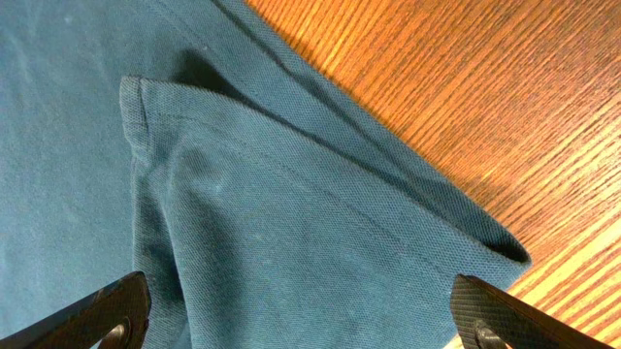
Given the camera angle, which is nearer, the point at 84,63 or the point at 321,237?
the point at 321,237

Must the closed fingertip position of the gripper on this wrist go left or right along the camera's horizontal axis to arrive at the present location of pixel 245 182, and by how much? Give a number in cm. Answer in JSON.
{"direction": "left", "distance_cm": 3.1}

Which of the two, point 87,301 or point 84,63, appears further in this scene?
point 84,63

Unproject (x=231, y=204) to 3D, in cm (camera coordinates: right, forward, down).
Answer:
(-3.9, 16.1, 1.6)

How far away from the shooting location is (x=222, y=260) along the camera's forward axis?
0.535 feet

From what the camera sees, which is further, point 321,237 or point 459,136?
point 321,237

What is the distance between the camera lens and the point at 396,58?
0.132 metres

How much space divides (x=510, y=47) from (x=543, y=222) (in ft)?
0.231

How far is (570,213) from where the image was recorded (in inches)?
4.80

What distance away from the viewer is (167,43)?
0.162 meters

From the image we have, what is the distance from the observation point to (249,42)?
0.148m

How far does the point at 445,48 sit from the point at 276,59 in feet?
0.240

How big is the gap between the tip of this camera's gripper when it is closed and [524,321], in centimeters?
5.4

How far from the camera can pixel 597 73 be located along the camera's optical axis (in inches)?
4.46

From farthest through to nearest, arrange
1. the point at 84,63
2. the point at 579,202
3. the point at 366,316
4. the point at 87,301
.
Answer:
the point at 84,63, the point at 366,316, the point at 579,202, the point at 87,301

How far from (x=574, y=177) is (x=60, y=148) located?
0.269 m

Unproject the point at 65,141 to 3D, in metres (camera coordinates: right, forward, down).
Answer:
(-0.150, 0.193, -0.020)

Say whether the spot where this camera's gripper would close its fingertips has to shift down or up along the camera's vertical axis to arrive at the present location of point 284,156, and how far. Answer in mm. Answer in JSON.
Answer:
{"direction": "up", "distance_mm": 43}

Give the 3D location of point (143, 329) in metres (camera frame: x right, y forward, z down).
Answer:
(-0.048, 0.091, 0.046)

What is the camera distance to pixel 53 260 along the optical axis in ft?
0.696

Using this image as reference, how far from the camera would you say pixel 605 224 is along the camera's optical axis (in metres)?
0.119

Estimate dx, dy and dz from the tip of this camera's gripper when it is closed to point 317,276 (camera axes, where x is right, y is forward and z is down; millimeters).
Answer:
(5, 60, 16)

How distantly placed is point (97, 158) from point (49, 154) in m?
0.040

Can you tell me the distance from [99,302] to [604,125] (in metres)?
0.170

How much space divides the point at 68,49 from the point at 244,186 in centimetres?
13.5

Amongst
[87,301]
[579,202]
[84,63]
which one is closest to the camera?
[87,301]

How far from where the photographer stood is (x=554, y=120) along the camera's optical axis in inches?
4.69
